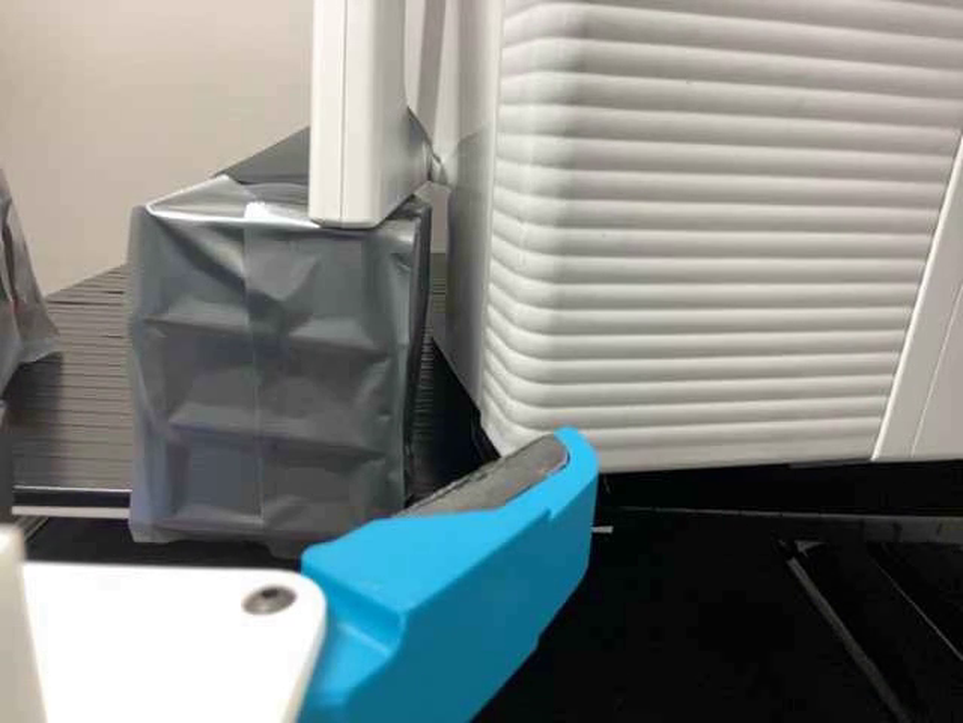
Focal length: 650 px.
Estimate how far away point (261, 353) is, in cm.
21.1
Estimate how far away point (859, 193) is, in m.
0.19
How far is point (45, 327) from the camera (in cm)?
39.5
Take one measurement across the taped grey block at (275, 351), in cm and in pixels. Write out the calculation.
Physical span ≈ 15.0 cm
Edge pixels: (269, 546), (283, 143)
Span in pixels = √((283 - 269)² + (546 - 143)²) = 403 px
